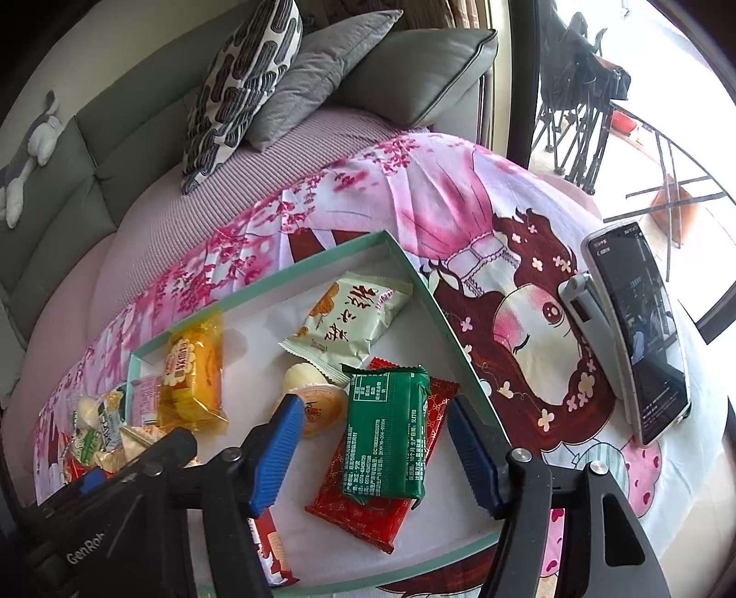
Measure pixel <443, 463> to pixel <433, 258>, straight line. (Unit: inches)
6.5
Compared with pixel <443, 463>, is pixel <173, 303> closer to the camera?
no
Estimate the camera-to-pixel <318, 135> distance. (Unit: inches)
16.1
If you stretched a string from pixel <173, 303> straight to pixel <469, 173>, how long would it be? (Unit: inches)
15.3
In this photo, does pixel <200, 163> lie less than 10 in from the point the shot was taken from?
no
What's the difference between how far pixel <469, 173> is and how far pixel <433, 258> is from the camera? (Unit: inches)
1.9
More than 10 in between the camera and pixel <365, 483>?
no
